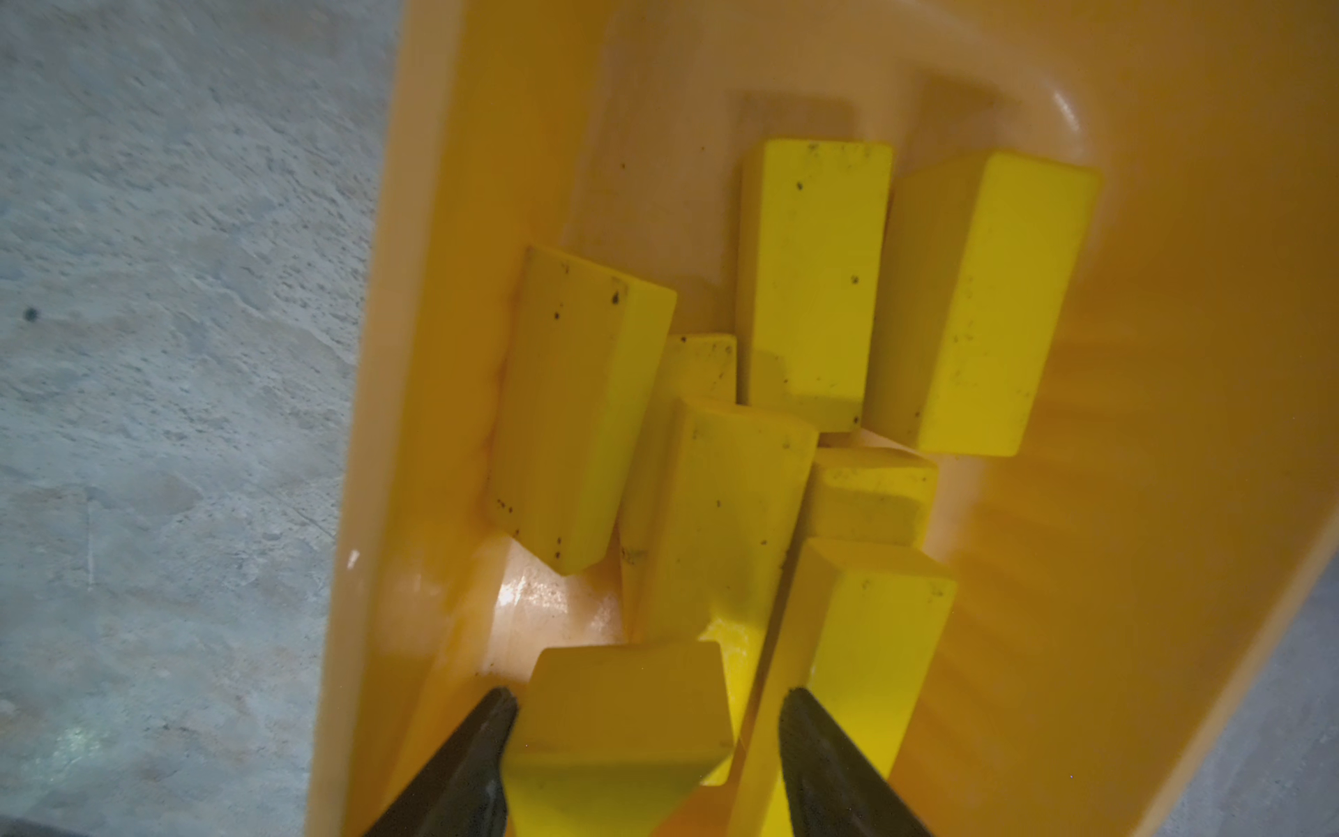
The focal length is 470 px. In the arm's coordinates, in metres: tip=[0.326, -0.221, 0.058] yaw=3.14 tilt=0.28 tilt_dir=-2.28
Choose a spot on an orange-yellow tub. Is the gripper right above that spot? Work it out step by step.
Orange-yellow tub: pixel (1137, 547)
Spot straight below the gripper: (651, 703)
Gap right in the picture ≈ 0.109 m
Gap up in the picture ≈ 0.023 m
Picture right, in the arm's axes = (cos(yaw), sin(yaw)) = (cos(3.14), sin(3.14)) = (-1.000, 0.002)
Picture up, in the arm's axes = (-sin(yaw), cos(yaw)) = (-0.002, -1.000)
Move = gap right · picture right + gap up · picture up = 0.109 · (-1.000, 0.002) + 0.023 · (-0.002, -1.000) = (-0.109, -0.023) m
Goal = tip + move = (0.326, -0.221) + (-0.109, -0.023) = (0.217, -0.244) m
Length of the move = √((-0.109)² + (-0.023)²) = 0.111 m
Lined up (within 0.02 m)? 0.111 ≥ 0.02, so no
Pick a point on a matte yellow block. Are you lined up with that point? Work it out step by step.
Matte yellow block: pixel (593, 318)
Spot straight below the gripper: (651, 703)
Gap right in the picture ≈ -0.009 m
Gap up in the picture ≈ 0.071 m
Picture right, in the arm's axes = (cos(yaw), sin(yaw)) = (cos(3.14), sin(3.14)) = (-1.000, 0.002)
Picture up, in the arm's axes = (-sin(yaw), cos(yaw)) = (-0.002, -1.000)
Move = gap right · picture right + gap up · picture up = -0.009 · (-1.000, 0.002) + 0.071 · (-0.002, -1.000) = (0.009, -0.071) m
Goal = tip + move = (0.326, -0.221) + (0.009, -0.071) = (0.335, -0.292) m
Length of the move = √(0.009² + (-0.071)²) = 0.072 m
Lined up (within 0.02 m)? 0.072 ≥ 0.02, so no
